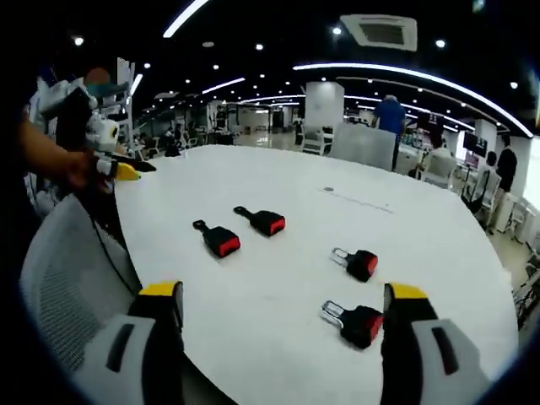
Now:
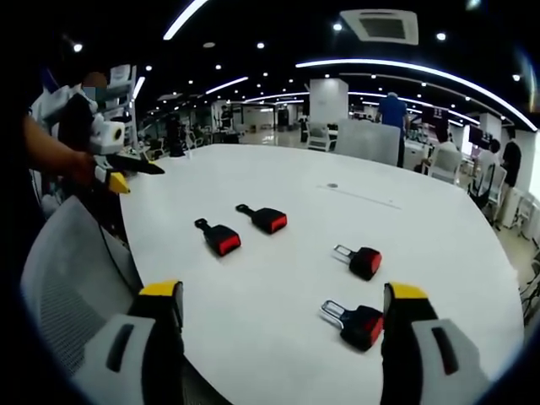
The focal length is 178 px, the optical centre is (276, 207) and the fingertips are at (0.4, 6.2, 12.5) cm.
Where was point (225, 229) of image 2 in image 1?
[225, 231]
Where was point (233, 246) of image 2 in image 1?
[232, 248]
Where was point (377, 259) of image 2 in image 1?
[373, 262]
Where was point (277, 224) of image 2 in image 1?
[275, 226]
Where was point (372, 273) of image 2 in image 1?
[369, 275]
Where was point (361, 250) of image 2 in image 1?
[358, 252]
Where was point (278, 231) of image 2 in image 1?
[277, 233]
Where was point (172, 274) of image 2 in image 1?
[171, 274]
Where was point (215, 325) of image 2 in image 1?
[213, 327]
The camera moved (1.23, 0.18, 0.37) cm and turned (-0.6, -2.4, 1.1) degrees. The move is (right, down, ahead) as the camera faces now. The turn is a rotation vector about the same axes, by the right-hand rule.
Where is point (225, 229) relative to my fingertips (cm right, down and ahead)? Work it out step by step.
In image 1: (225, 231)
Lens distortion: small
With the camera's turn undone = (225, 231) rotated by (0.6, 2.4, -1.1) degrees = (233, 230)
Parallax in x = 233 − 225 = 8 px, too small to triangulate
Depth ≈ 33.4 cm
Right of the camera ≈ -9.9 cm
Down from the camera ≈ 4.4 cm
Offset = (right, down, depth) − fingertips = (-9.9, 4.4, 33.4) − (0.4, 6.2, 12.5) = (-10.3, -1.8, 20.9) cm
Between the fingers? no
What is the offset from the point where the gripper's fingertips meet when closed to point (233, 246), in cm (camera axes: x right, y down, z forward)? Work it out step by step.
In image 1: (232, 248)
Lens distortion: small
With the camera's turn undone = (232, 248) rotated by (0.6, 2.4, -1.1) degrees = (241, 246)
Parallax in x = 241 − 233 = 8 px, too small to triangulate
Depth ≈ 31.9 cm
Right of the camera ≈ -8.1 cm
Down from the camera ≈ 7.3 cm
Offset = (right, down, depth) − fingertips = (-8.1, 7.3, 31.9) − (0.4, 6.2, 12.5) = (-8.5, 1.1, 19.4) cm
Between the fingers? no
